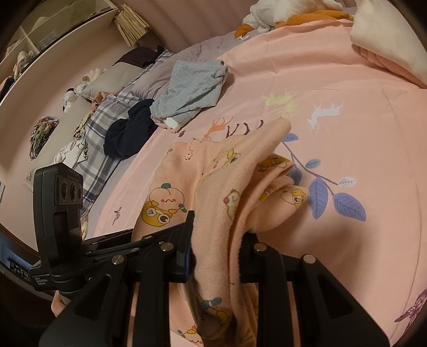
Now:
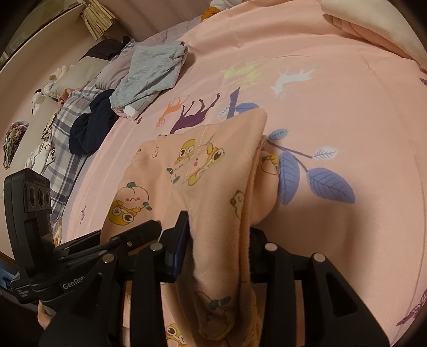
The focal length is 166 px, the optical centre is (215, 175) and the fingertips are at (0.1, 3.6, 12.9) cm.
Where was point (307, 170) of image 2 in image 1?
[333, 194]
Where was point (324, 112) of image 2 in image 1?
[349, 146]
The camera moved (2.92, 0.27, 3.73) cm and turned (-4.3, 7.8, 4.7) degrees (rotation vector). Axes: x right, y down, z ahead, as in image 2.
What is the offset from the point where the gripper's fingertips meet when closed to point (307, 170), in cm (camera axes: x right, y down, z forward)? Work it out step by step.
Same point in image 1: (333, 194)
Lens distortion: too large to triangulate
Depth by eye ≈ 11.3 cm
Right of the camera ≈ 7.0 cm
Down from the camera ≈ -0.4 cm
Offset = (right, down, depth) − fingertips = (7.0, -0.4, 11.3) − (0.1, 3.6, 12.9) = (6.9, -4.0, -1.6) cm
Between the fingers? no
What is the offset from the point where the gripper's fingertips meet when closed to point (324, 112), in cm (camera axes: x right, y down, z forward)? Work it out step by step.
Same point in image 1: (349, 146)
Lens distortion: too large to triangulate
Depth by eye ≈ 12.4 cm
Right of the camera ≈ 10.5 cm
Down from the camera ≈ -6.1 cm
Offset = (right, down, depth) − fingertips = (10.5, -6.1, 12.4) − (0.1, 3.6, 12.9) = (10.4, -9.7, -0.5) cm
Between the fingers? no
